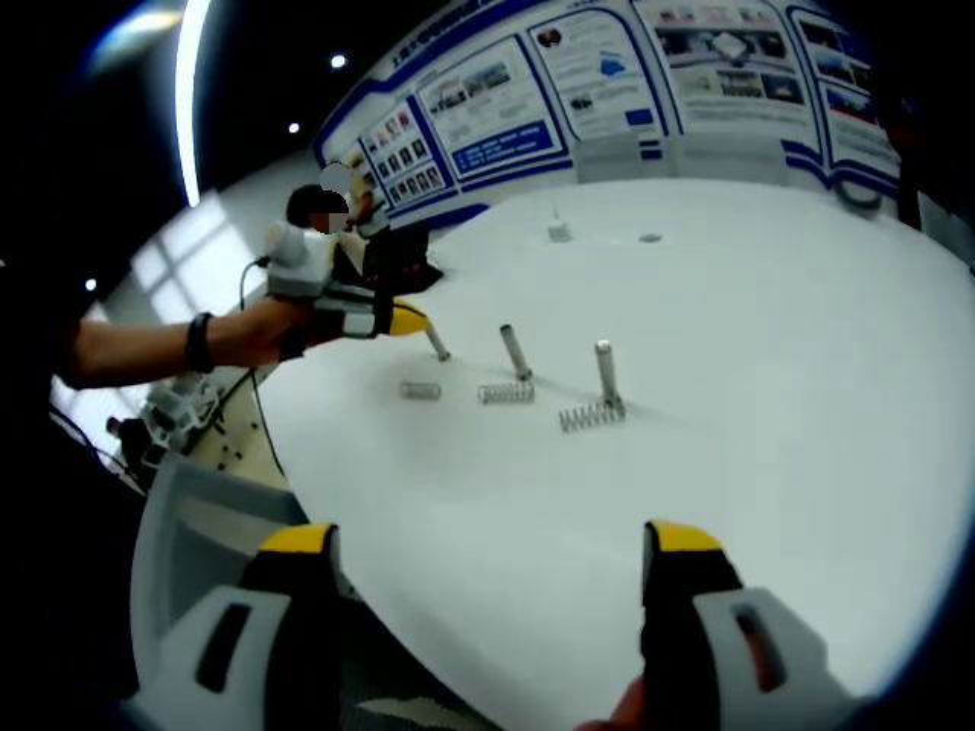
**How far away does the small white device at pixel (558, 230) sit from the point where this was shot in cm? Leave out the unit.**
52.2

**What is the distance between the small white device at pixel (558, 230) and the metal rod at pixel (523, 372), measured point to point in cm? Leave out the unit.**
35.2

